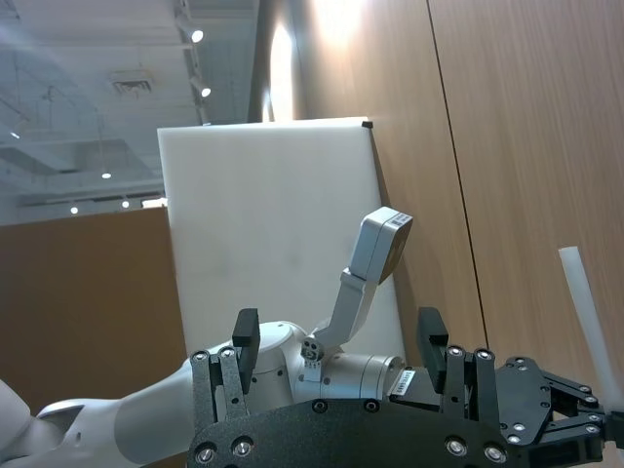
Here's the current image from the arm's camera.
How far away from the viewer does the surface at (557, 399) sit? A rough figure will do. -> Roughly 235 mm
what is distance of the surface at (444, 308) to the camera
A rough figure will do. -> Roughly 783 mm
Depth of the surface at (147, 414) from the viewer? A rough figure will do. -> Roughly 331 mm
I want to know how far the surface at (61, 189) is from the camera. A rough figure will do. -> Roughly 3820 mm
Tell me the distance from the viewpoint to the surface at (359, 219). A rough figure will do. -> Roughly 991 mm
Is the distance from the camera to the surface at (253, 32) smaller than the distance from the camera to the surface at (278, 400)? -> No
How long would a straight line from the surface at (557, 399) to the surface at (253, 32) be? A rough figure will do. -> Roughly 3383 mm
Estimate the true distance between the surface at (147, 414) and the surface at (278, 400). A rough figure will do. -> Roughly 119 mm
